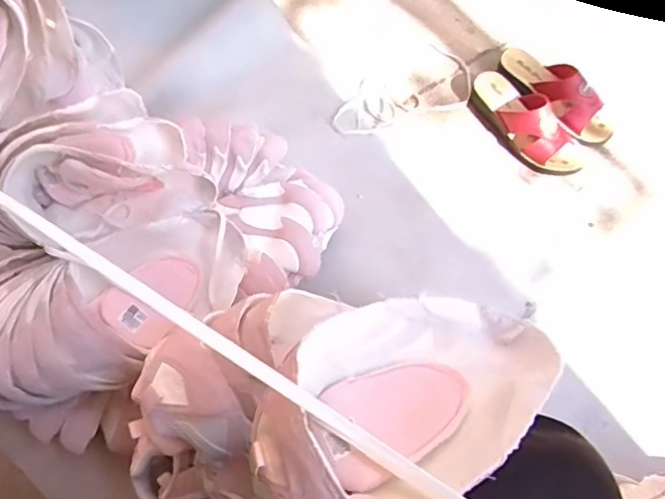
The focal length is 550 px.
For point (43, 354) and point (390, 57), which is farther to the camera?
point (390, 57)

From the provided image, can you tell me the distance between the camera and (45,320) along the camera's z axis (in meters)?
0.565

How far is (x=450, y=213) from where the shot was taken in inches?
33.93

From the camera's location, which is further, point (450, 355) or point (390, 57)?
point (390, 57)

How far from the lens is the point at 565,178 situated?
0.904m

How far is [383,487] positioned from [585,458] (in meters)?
0.136

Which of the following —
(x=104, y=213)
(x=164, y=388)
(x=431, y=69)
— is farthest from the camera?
(x=431, y=69)

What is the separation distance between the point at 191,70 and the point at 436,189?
457mm

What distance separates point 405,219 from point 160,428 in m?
0.509

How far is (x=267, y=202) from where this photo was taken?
0.744m

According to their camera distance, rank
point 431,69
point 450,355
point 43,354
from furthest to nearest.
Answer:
point 431,69 > point 43,354 > point 450,355

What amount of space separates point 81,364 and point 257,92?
1.806ft

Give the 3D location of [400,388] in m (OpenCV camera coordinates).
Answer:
(0.051, 0.103, 0.411)

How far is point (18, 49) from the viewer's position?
70.6 cm

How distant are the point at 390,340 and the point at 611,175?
636 mm

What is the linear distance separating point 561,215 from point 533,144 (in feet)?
0.410

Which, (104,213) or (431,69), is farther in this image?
(431,69)

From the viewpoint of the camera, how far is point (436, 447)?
0.375 m

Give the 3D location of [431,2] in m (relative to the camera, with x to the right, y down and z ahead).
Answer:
(0.189, -0.470, 1.049)

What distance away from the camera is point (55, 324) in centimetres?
56.0

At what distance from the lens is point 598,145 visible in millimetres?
918

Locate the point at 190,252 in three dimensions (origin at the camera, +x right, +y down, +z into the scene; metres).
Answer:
(-0.166, 0.003, 0.645)

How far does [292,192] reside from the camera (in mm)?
755
